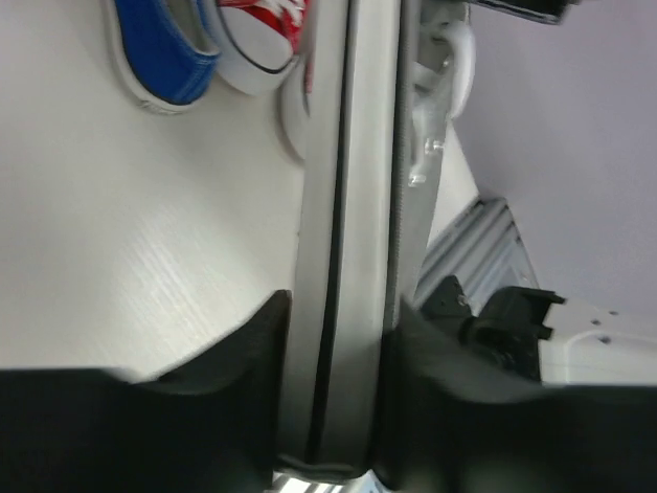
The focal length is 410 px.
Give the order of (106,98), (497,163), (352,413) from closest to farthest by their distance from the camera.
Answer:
(352,413)
(106,98)
(497,163)

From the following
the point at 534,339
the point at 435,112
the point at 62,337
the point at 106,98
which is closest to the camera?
the point at 435,112

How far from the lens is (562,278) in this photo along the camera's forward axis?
26.13 inches

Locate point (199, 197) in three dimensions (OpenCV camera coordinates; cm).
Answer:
(-10.2, -3.9, 32.3)

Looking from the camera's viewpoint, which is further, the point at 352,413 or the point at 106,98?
the point at 106,98

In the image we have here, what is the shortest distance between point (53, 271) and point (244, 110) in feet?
0.645

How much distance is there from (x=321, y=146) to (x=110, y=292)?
0.743 feet

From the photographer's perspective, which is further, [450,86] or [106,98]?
[106,98]

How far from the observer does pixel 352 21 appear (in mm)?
111

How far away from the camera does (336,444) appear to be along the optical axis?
0.099 meters

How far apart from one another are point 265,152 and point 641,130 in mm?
464

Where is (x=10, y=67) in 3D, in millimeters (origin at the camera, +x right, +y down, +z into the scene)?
(-196, -110, 253)

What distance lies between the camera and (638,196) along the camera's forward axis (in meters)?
0.531

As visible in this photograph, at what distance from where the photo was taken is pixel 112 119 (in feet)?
0.941

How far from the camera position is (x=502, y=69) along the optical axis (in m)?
0.559

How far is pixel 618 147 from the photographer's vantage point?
519mm

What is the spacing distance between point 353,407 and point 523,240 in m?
0.659

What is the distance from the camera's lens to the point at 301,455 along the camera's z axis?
101 millimetres

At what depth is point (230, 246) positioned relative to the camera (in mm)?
336

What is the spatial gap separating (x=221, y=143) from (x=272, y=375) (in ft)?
0.916

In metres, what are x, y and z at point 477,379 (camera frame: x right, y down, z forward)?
(0.026, 0.023, 0.070)

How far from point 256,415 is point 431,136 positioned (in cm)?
11.6
